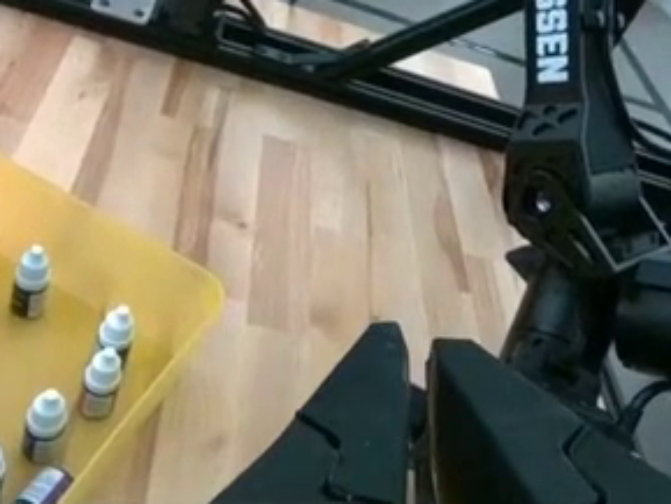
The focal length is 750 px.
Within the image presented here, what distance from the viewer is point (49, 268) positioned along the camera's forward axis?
426 mm

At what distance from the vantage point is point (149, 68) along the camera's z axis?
26.00 inches

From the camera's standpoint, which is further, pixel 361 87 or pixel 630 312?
pixel 361 87

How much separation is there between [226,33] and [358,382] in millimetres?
683

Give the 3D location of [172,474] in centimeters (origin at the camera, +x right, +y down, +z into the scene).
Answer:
(-8.6, 11.8, 40.6)

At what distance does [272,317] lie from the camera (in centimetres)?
50.7

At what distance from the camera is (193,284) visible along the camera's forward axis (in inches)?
16.84

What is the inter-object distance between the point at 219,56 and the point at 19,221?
1.011 ft

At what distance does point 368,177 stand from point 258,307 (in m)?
0.198

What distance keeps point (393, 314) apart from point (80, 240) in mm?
226

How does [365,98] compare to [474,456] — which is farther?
[365,98]

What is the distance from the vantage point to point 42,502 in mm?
352

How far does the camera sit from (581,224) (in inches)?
15.84

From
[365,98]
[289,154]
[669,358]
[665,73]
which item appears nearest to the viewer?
[669,358]

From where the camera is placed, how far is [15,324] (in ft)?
1.429

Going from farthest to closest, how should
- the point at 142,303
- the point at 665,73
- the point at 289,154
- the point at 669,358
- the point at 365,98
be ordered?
the point at 665,73
the point at 365,98
the point at 289,154
the point at 142,303
the point at 669,358

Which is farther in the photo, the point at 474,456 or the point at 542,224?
the point at 542,224

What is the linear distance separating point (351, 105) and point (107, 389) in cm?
42.0

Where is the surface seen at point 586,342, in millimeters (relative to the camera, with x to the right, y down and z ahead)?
(143, 51, 425)

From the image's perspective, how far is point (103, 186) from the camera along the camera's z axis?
54.0cm

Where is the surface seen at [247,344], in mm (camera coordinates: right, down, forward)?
(-56, 59, 484)

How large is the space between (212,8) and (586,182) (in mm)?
415

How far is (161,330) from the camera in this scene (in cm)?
45.6
